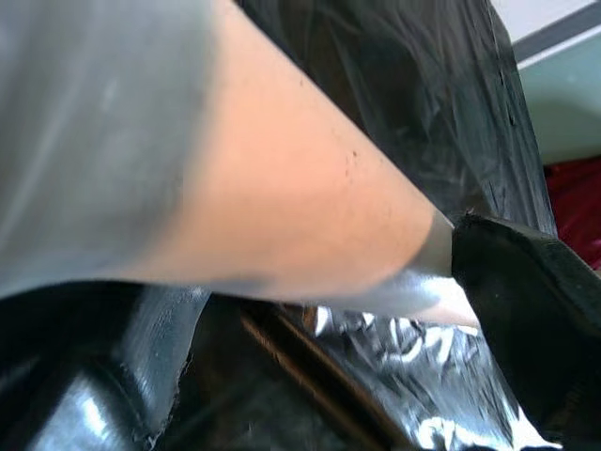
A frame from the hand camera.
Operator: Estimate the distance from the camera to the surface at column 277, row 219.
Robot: 5.8 cm, roughly.
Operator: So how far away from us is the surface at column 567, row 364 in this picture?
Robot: Depth: 6.1 cm.
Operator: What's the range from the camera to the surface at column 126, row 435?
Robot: It's roughly 6.0 cm from the lens.
